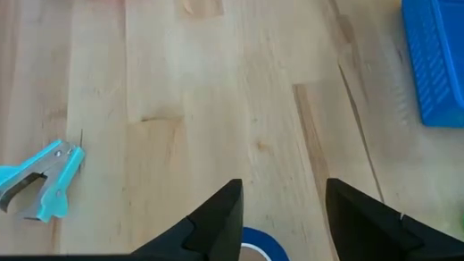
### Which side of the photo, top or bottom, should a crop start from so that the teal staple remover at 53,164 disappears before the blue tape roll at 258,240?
top

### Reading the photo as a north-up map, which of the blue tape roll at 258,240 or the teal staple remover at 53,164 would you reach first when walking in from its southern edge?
the blue tape roll

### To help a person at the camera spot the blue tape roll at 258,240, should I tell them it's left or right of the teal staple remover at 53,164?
right

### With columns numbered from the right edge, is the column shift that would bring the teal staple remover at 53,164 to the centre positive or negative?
negative

